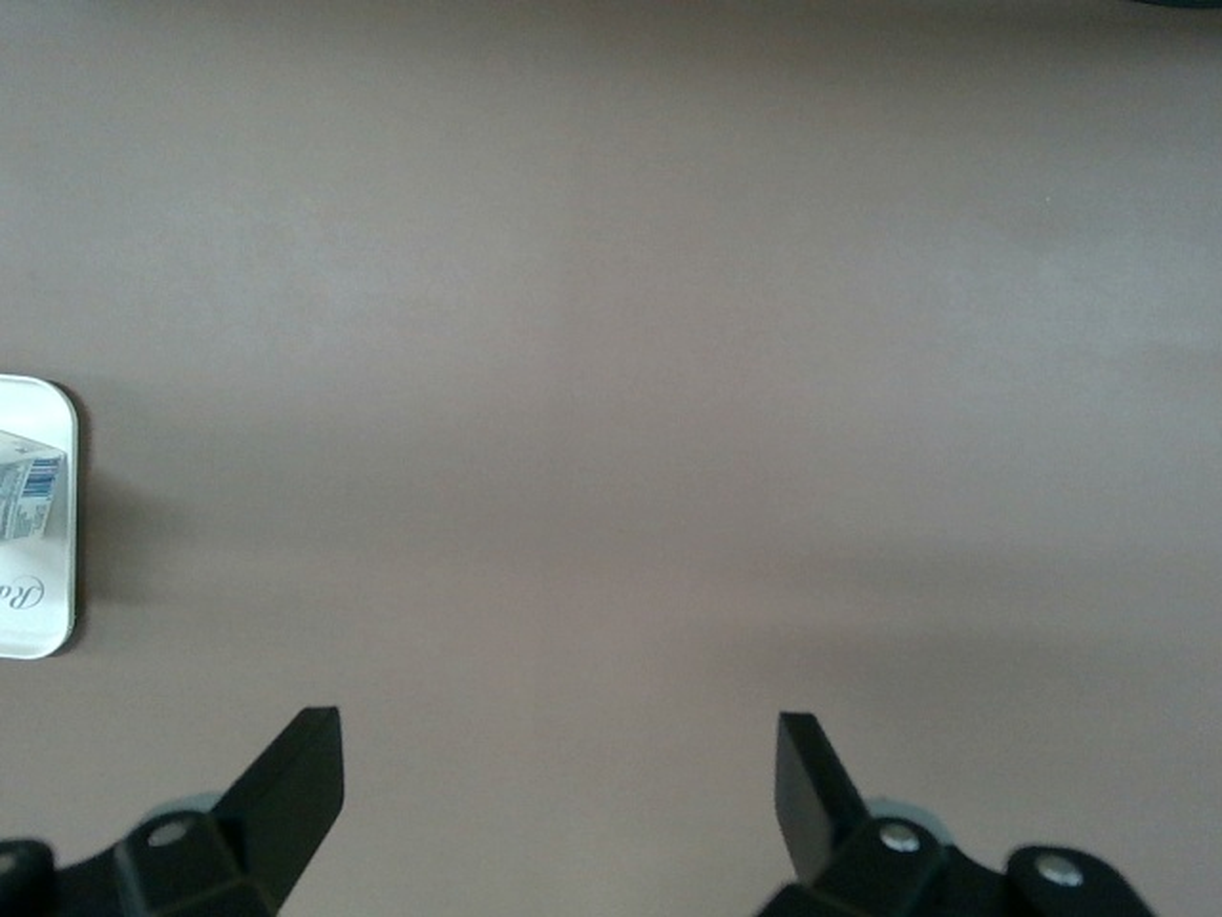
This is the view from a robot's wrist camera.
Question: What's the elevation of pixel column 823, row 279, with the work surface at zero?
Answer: 0 mm

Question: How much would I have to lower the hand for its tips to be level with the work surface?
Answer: 404 mm

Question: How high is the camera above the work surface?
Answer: 560 mm

